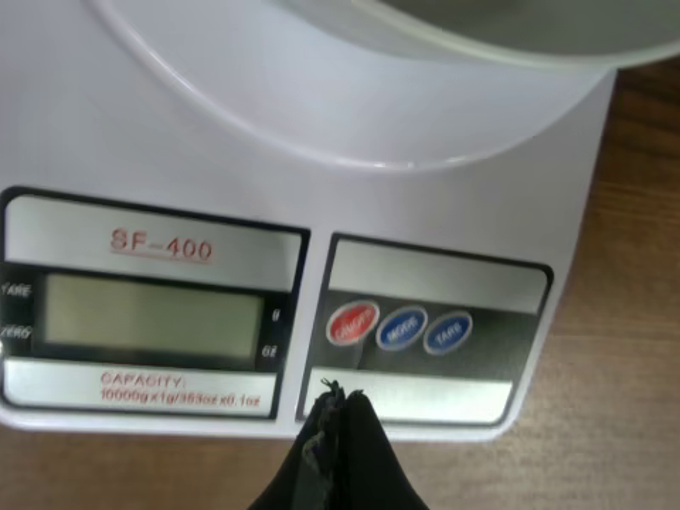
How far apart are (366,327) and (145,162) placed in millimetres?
69

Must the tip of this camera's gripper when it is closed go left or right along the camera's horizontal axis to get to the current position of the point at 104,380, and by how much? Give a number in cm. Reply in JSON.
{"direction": "left", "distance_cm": 6.1}

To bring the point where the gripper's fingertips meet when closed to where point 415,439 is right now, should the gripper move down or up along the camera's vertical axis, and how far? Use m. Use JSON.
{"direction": "down", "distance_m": 0.024}

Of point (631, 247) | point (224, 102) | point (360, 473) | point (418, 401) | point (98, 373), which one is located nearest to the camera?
point (360, 473)

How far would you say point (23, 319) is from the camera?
0.109 metres

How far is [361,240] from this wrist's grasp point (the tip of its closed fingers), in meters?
0.045

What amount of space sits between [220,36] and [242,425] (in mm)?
98

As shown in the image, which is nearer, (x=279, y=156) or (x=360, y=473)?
(x=360, y=473)

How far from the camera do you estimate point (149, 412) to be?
0.122 metres

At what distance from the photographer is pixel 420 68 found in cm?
9.7

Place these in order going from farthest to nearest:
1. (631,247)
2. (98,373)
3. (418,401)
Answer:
1. (631,247)
2. (418,401)
3. (98,373)

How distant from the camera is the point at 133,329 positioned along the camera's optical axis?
11.5 cm

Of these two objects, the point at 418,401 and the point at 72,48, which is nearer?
the point at 72,48

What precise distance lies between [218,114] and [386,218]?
4.8 cm

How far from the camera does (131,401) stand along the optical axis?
0.393ft

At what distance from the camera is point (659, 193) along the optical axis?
0.164m

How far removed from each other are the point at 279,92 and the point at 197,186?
0.031 meters

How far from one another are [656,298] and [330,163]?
0.147 meters

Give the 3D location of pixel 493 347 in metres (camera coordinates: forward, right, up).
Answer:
(0.138, 0.047, -0.028)

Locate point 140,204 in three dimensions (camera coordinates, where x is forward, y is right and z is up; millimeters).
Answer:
(107, -46, 12)

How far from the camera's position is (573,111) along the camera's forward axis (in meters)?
0.125

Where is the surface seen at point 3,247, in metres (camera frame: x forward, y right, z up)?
(0.104, -0.075, 0.002)

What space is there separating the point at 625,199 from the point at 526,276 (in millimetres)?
62

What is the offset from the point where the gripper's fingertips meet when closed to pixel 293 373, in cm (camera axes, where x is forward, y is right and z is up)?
(3.2, -1.4, 0.1)

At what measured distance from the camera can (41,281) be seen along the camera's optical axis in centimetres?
10.7

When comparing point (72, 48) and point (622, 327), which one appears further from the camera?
point (622, 327)

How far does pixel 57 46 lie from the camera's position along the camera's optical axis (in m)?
0.096
